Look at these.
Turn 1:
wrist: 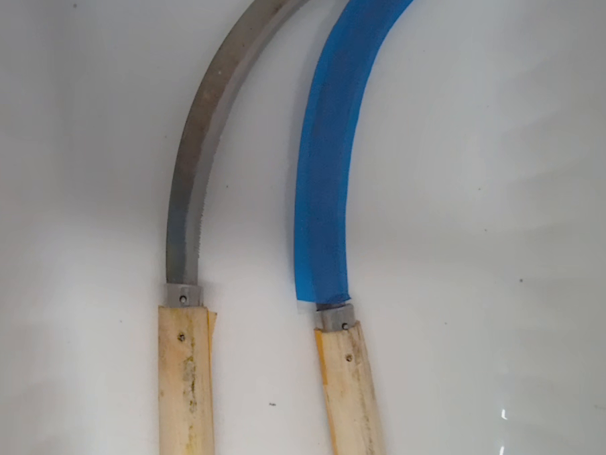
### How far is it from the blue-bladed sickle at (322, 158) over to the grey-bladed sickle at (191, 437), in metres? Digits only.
0.125

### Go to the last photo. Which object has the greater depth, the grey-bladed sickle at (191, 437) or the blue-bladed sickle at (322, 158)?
blue-bladed sickle

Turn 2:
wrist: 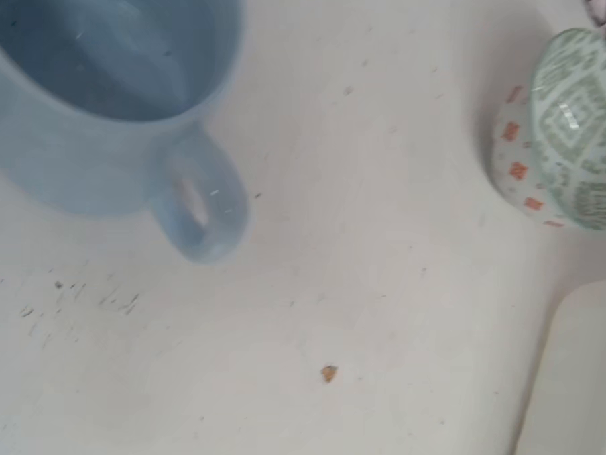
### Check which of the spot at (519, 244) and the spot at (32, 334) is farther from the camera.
spot at (519, 244)

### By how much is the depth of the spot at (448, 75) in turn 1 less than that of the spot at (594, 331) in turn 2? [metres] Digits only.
0.086

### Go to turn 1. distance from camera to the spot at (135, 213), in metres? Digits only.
0.188

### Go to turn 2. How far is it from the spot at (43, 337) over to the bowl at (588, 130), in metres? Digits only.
0.376

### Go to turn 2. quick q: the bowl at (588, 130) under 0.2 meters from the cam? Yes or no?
No.

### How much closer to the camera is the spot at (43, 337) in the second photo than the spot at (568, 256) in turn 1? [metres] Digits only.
0.035

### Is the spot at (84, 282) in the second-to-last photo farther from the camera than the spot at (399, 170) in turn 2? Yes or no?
No.

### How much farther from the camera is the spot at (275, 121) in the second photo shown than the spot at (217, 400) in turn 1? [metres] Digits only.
0.093

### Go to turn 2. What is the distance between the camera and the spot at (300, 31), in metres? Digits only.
0.306

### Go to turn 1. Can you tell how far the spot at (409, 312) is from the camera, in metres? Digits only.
0.227

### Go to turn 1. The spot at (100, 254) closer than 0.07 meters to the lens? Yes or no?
No.

